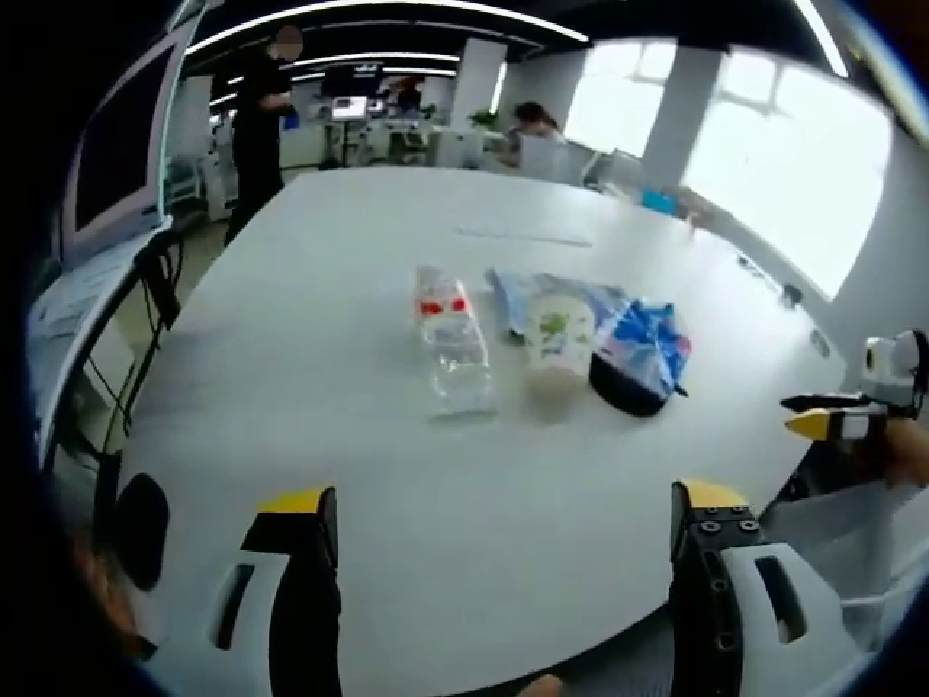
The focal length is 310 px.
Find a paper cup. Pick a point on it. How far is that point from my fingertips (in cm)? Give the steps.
Where the fingertips would meet: at (489, 477), depth ≈ 12.4 cm
Paper cup: at (559, 327), depth ≈ 25.9 cm
Forward = object depth - fingertip depth = 25.9 - 12.4 = 13.5 cm
Right of the fingertips ≈ 5.8 cm
Down from the fingertips ≈ -7.7 cm
Distance = √(forward² + right² + down²) = √(13.5² + 5.8² + (-7.7)²) = 16.6 cm
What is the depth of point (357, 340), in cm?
28.9
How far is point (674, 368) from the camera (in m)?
0.305
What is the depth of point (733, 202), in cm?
171.4
